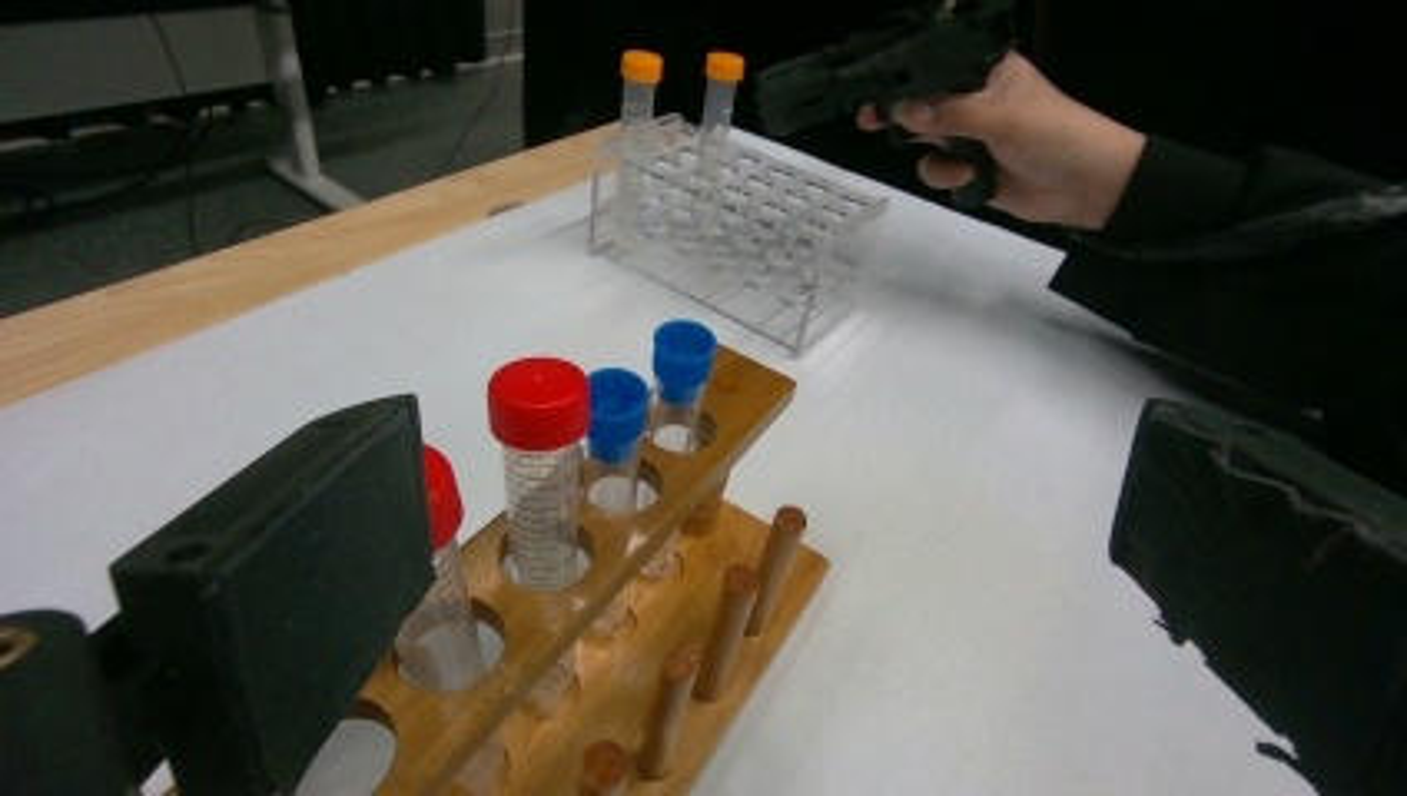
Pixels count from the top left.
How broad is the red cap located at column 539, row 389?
20 mm
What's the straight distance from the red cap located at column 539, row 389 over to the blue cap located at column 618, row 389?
25 mm
